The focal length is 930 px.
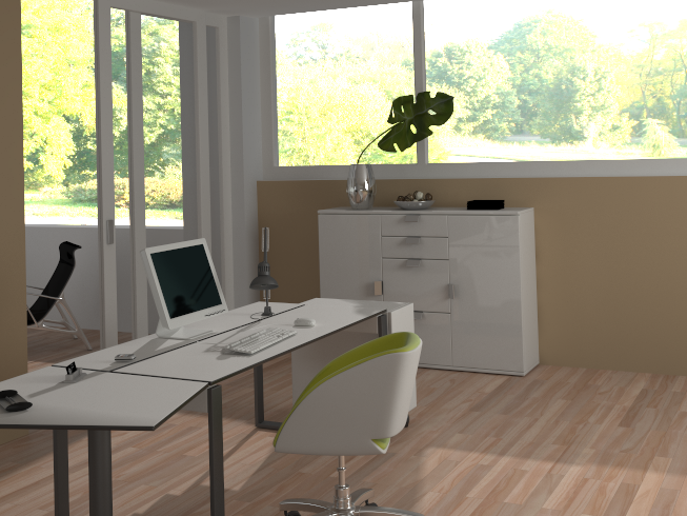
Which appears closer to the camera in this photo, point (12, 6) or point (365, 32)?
point (12, 6)

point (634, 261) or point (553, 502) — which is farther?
point (634, 261)

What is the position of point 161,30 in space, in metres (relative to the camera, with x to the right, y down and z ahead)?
(-1.30, -1.62, 6.47)

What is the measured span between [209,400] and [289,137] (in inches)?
162

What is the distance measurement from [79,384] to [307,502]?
3.34 ft

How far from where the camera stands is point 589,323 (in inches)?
253

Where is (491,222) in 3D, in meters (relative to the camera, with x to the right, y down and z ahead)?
(1.00, -0.24, 6.26)

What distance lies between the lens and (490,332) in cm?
636

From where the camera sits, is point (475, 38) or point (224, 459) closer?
point (224, 459)

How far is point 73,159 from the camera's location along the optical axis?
14667mm

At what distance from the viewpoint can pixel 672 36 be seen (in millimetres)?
6017

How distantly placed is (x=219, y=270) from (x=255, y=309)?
7.43 feet

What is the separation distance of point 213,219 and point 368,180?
1320mm

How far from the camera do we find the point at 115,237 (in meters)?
6.14

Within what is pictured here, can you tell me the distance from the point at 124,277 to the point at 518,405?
2.67m

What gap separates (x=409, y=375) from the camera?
3.57 m

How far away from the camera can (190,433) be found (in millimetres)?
5346

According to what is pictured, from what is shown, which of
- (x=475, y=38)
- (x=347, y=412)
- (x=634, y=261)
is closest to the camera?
(x=347, y=412)

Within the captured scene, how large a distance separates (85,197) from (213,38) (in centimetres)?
828

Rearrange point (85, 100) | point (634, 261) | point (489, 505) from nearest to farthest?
point (489, 505) < point (634, 261) < point (85, 100)

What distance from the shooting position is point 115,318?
6187 mm

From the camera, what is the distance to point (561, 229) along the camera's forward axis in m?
6.43

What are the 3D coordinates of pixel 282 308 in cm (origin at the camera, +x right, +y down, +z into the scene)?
(-33, 26, 514)
